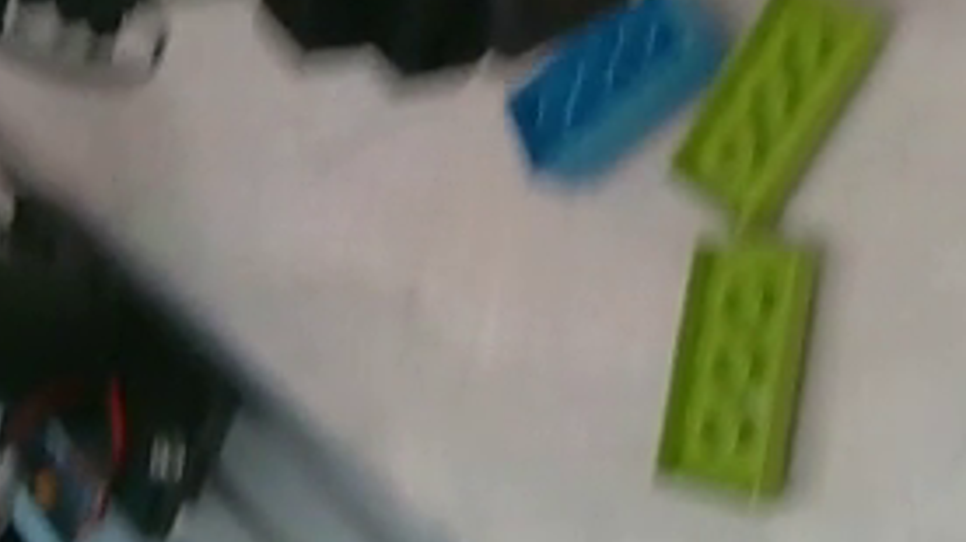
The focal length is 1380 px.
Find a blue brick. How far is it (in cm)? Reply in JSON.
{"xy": [624, 71], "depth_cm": 38.2}
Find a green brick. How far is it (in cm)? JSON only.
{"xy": [796, 71], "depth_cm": 35.4}
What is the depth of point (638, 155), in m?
0.397
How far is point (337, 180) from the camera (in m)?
0.489
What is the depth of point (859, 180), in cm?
34.6
